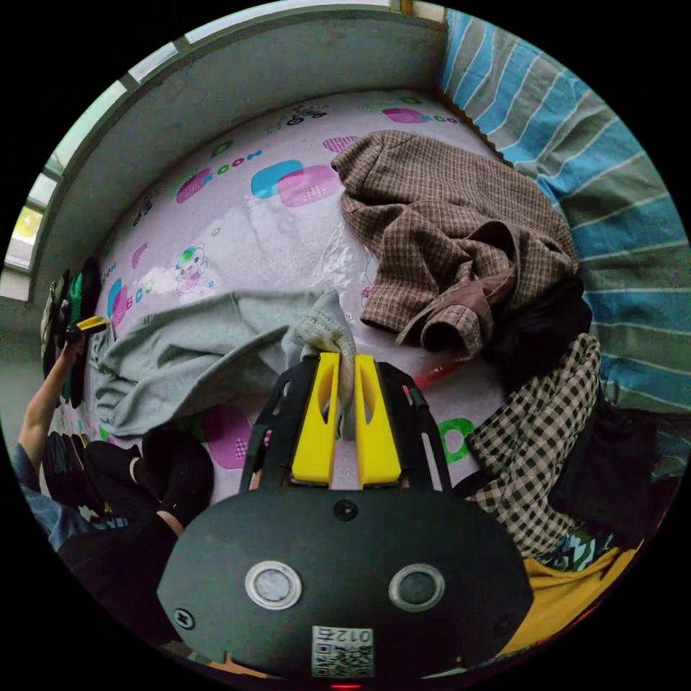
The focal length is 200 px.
Checking: how far is point x=258, y=283 from my camera right now (centimetres)? Answer in a sentence. It's 38.2 centimeters away.
Straight-line distance, point x=251, y=221 to point x=481, y=306 (centimetres)? Answer in a sentence. I'd say 50.3 centimeters.
Determine whether point x=251, y=221 is positioned farther from the camera than point x=480, y=462. (yes/no) Yes
distance camera point x=245, y=430
Use centimetres. Answer in a sentence. The depth is 36.6 centimeters.
